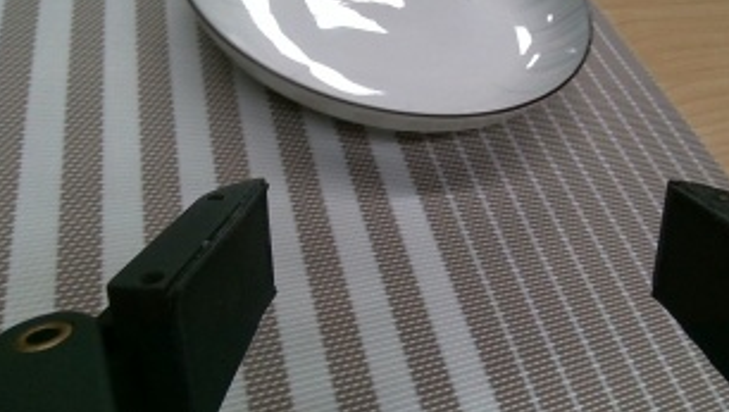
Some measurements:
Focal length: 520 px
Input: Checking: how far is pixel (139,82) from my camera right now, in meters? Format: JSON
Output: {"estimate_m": 0.198}
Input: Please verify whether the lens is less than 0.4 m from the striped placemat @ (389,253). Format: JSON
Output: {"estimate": true}
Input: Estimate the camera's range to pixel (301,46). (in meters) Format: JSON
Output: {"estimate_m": 0.222}
